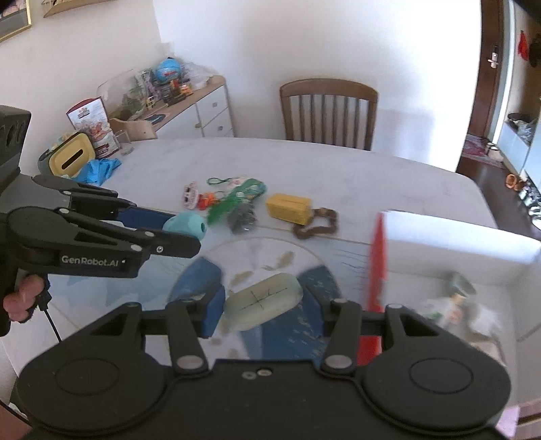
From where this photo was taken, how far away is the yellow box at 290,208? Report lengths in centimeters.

39.1 cm

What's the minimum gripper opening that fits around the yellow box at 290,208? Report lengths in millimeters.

42 mm

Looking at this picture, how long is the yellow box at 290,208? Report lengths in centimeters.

7.8 cm

